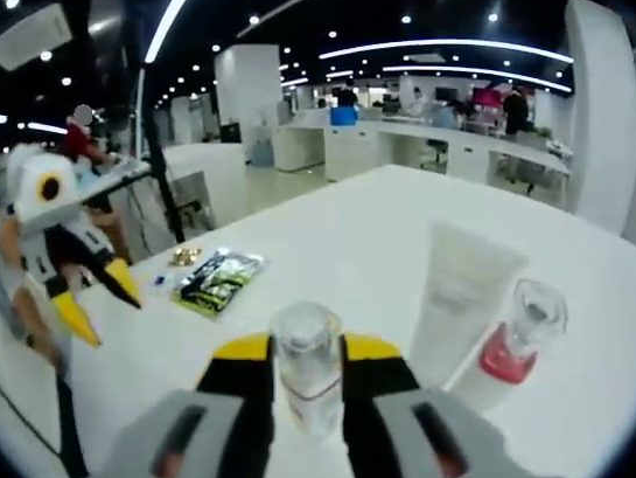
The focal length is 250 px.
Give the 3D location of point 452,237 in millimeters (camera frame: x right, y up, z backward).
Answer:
(73, 0, -118)

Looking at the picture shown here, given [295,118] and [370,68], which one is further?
[370,68]

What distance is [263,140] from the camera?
4234mm

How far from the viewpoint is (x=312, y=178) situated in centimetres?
335.6

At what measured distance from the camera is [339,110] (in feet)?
8.994

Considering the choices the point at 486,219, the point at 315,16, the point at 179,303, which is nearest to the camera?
the point at 179,303

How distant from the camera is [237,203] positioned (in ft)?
6.858

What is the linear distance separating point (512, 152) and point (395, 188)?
1780 mm

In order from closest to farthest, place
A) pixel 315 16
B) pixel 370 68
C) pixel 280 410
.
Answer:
pixel 280 410 < pixel 315 16 < pixel 370 68

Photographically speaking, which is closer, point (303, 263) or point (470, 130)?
point (303, 263)

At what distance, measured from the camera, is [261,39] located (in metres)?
3.616

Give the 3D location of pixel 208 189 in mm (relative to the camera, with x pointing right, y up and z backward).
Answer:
(-903, 399, -1845)

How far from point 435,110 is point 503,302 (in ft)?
11.638

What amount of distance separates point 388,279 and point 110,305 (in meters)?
0.490

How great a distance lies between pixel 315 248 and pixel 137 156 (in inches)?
18.90

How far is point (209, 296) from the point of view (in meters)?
0.347

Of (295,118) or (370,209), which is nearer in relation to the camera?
(370,209)

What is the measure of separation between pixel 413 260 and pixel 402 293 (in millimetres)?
92

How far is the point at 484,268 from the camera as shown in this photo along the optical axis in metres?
0.103

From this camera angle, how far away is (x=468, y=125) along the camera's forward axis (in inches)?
117.80

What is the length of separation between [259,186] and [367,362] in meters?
3.309

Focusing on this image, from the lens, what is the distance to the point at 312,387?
3.89 inches

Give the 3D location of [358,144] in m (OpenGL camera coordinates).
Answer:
(0.465, 1.055, -2.575)
